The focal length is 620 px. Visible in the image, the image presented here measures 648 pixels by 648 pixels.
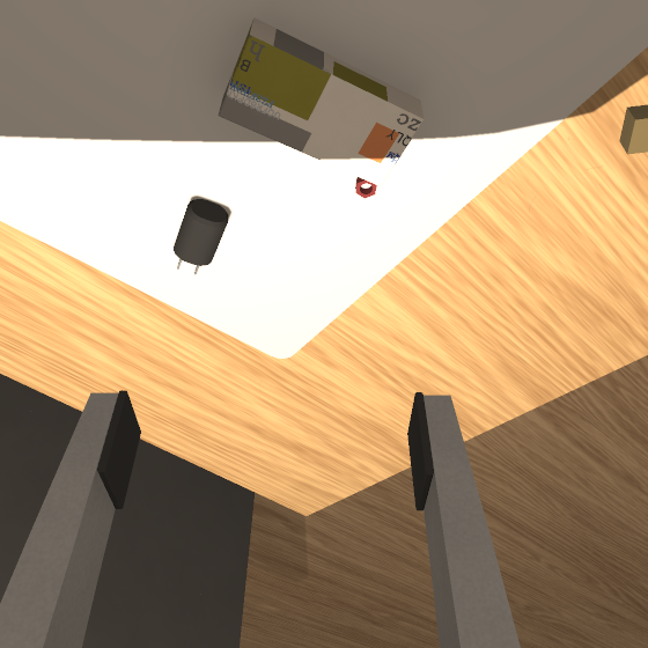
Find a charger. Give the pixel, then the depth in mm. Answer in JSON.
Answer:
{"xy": [200, 233], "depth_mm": 410}

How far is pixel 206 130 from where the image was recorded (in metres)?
0.383

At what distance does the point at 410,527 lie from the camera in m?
2.741

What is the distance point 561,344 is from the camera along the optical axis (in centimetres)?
52.0

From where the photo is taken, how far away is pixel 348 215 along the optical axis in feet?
1.405

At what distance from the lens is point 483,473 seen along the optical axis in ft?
7.904

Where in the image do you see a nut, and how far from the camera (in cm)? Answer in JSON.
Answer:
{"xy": [365, 191], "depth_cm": 41.0}

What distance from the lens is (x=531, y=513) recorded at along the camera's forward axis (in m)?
2.633

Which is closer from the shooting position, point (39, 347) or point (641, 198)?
point (641, 198)

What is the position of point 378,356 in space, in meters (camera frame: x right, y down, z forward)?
(0.047, 0.028, 0.535)

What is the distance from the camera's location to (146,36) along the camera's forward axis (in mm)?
343

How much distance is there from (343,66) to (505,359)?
29.4cm

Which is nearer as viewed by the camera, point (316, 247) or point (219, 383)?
point (316, 247)

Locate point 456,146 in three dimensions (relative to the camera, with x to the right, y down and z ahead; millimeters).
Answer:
(83, -111, 389)

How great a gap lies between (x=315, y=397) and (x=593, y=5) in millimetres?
375

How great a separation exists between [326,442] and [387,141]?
0.355 m

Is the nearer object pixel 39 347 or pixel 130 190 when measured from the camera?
pixel 130 190

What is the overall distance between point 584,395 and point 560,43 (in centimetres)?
188.9

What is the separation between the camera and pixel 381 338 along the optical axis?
1.701ft

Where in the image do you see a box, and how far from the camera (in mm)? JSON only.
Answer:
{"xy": [319, 104], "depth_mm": 344}
